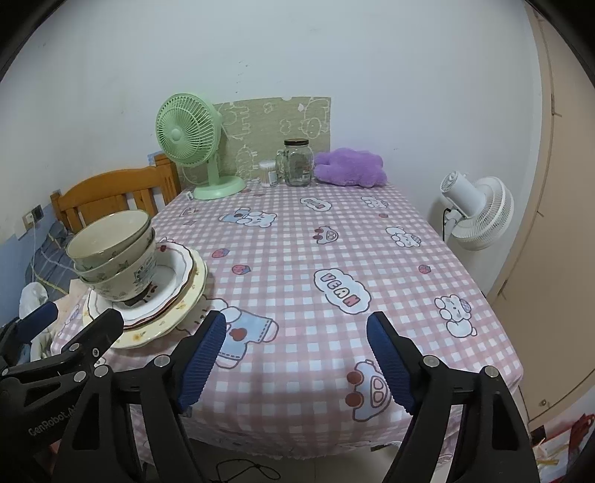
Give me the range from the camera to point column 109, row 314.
103 millimetres from the camera.
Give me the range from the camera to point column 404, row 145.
676 millimetres from the camera.
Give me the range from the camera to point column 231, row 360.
225 millimetres from the camera.
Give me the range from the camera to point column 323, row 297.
303 millimetres from the camera.
